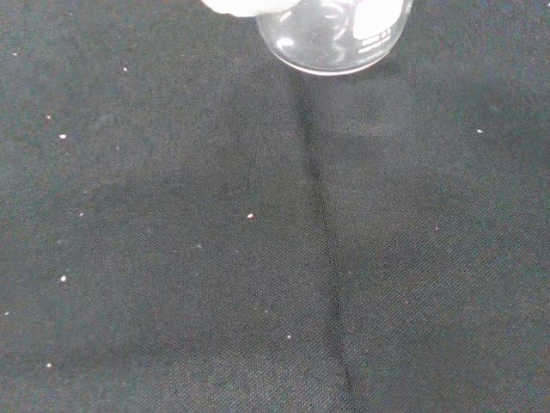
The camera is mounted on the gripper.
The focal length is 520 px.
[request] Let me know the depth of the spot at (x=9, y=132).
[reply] 187 mm
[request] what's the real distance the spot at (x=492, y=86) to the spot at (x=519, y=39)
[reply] 26 mm
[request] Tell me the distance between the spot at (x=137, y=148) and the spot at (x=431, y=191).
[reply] 103 mm
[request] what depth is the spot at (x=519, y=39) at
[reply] 205 mm
